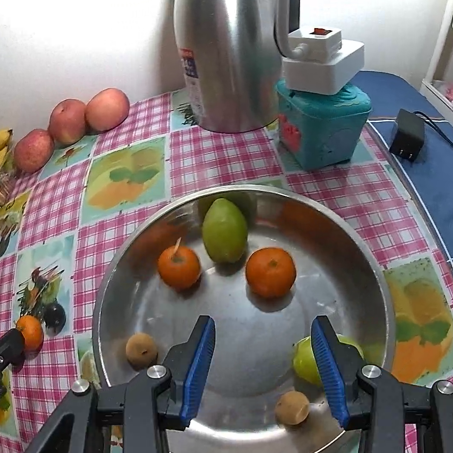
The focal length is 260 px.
- Does the green mango measure wider than 2 cm across?
= Yes.
- How much does the green mango measure along its longest side? (Unit: cm) Number only.
= 5.6
- Camera-wise, the teal box or the black adapter, which is closer?
= teal box
- What's the distance from my viewpoint to the steel bowl? (Unit: cm) Number only.
= 18.8
- I'd like the distance from the camera to the green apple. (Unit: cm) Number only.
= 16.5
